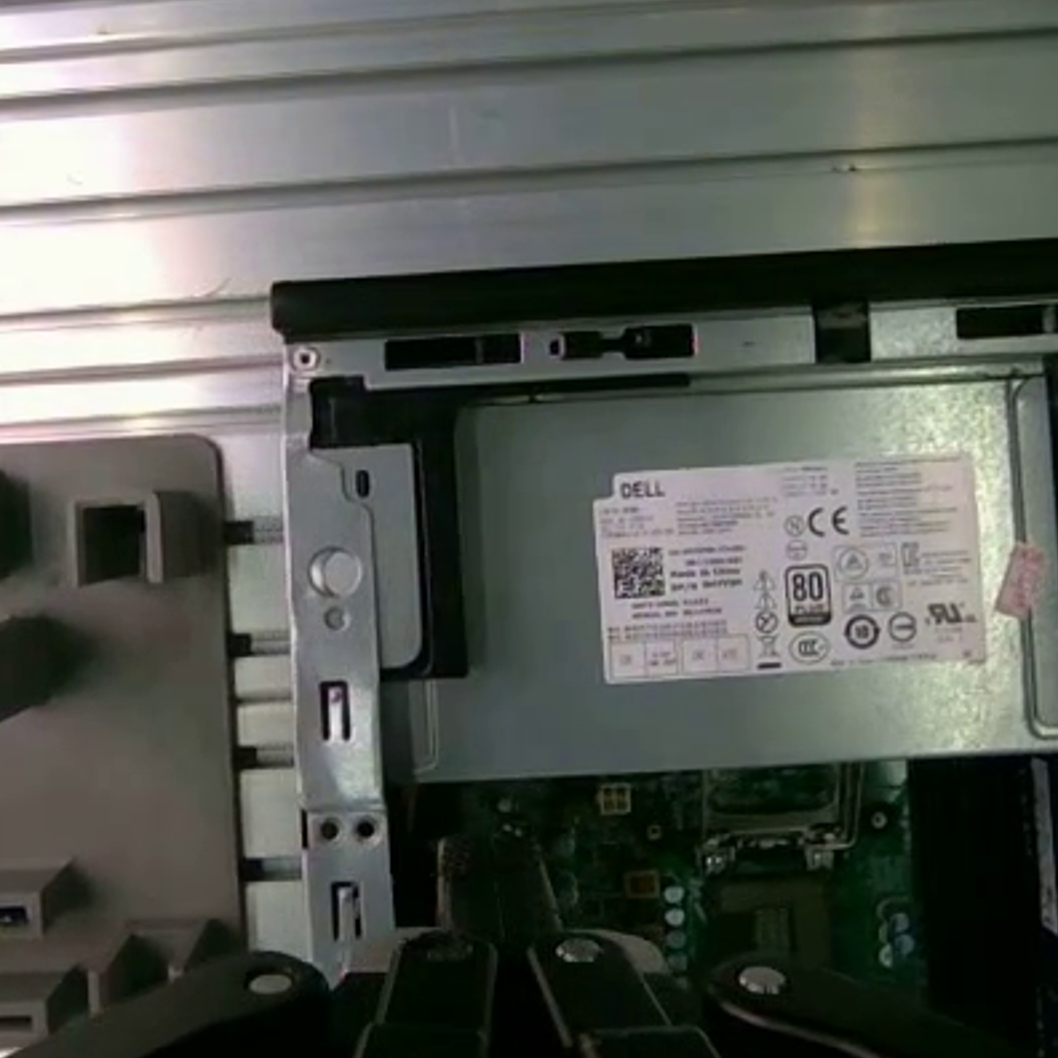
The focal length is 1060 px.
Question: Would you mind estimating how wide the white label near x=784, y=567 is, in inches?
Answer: The white label near x=784, y=567: about 1.6 in.

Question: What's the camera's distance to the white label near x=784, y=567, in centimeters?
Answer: It's roughly 21.3 cm from the lens.

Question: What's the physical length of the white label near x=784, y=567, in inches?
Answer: 3.0 in end to end.

